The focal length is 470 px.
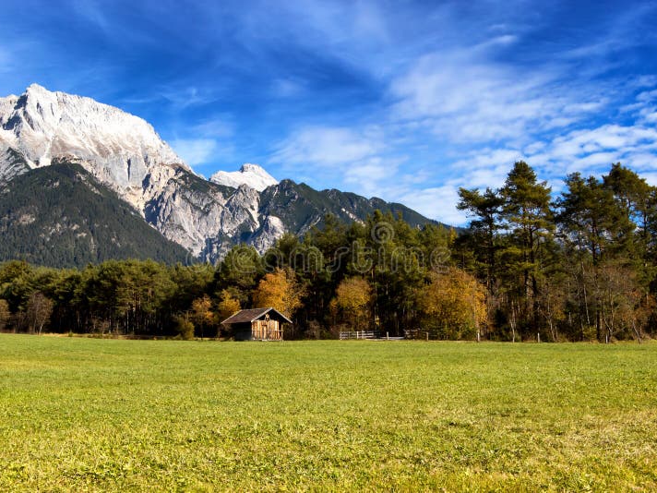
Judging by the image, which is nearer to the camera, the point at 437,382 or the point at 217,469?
the point at 217,469

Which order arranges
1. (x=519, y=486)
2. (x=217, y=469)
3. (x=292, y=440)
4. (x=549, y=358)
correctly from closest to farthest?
(x=519, y=486) → (x=217, y=469) → (x=292, y=440) → (x=549, y=358)

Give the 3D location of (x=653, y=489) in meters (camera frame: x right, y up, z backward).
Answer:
(4.18, -3.13, -6.08)

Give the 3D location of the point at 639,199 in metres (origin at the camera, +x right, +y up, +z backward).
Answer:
(33.68, 5.04, -51.24)

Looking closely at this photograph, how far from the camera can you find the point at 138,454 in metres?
8.50

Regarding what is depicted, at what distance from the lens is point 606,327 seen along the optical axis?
48.2 meters

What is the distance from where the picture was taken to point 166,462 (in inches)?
317

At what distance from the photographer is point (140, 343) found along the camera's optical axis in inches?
2244

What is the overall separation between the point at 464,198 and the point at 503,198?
4.88 m

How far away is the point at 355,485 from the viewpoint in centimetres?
677

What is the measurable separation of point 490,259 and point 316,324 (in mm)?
28599

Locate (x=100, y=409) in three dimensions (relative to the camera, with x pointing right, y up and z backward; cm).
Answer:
(-645, -460, -1321)

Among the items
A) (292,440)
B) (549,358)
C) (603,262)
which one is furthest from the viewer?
(603,262)

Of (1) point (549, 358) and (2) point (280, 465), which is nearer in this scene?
(2) point (280, 465)

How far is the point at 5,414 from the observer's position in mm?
12447

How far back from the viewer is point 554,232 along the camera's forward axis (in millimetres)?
53358

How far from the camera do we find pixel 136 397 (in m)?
15.4

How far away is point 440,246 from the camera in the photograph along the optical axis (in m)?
76.1

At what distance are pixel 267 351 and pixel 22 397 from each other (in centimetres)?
2633

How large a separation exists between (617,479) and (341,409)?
23.8ft

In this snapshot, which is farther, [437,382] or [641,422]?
[437,382]

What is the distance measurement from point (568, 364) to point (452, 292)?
38202mm

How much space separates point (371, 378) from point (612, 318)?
35429 mm
